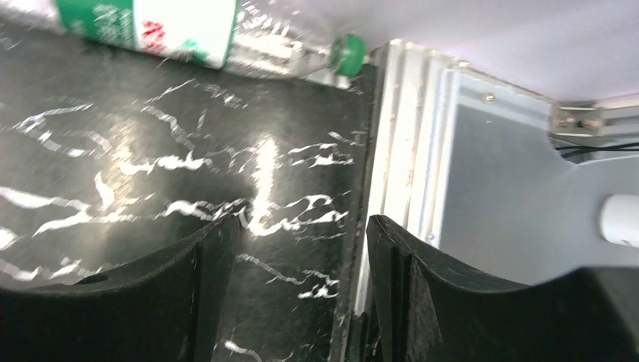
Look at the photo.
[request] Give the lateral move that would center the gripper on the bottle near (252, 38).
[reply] Maybe 3.8 centimetres left.
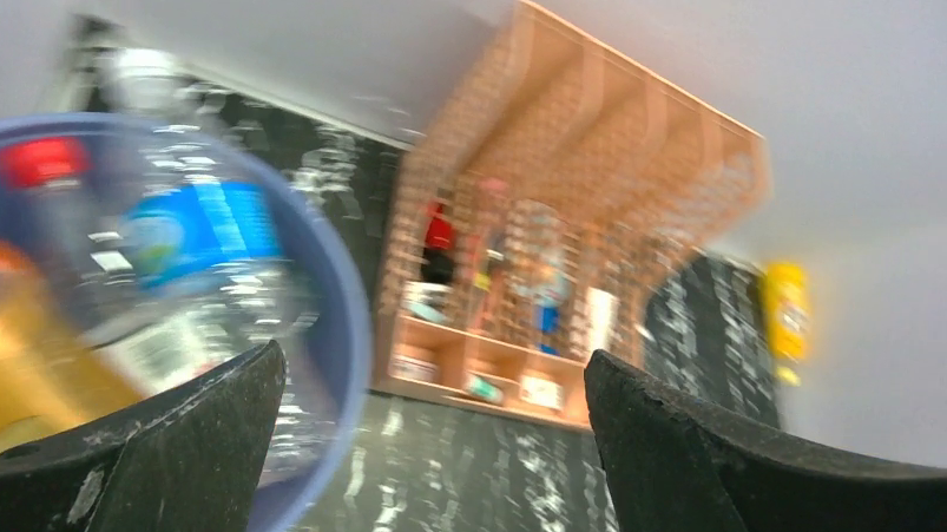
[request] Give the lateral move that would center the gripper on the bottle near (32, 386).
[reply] Maybe 18.0 centimetres left.
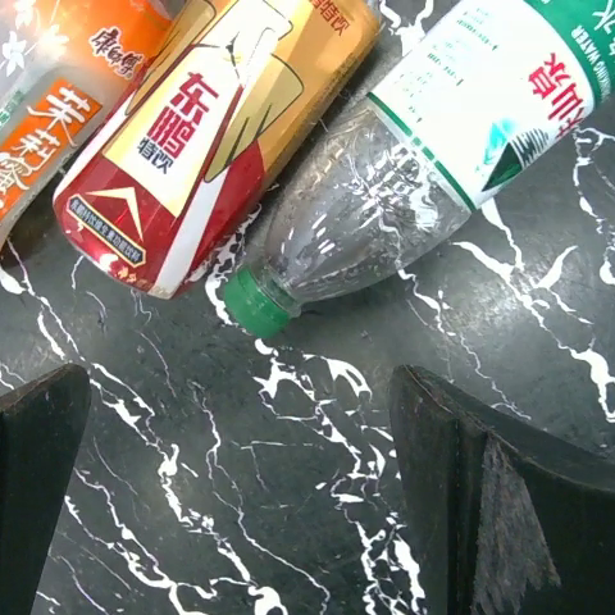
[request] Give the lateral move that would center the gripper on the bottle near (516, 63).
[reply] Maybe 9.0 centimetres right.
